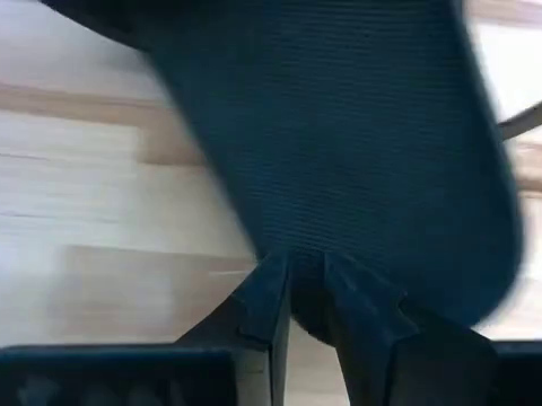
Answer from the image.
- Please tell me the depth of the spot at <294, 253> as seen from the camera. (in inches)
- Looks like 4.5 inches.
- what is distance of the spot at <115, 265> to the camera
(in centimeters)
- It's 12.3 centimeters away.
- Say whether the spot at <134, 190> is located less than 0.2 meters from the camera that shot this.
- Yep
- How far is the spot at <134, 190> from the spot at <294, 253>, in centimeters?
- Roughly 6.0 centimeters in a straight line.
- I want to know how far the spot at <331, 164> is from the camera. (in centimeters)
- Close to 12.3 centimeters.
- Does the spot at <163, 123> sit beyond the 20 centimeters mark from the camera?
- Nope
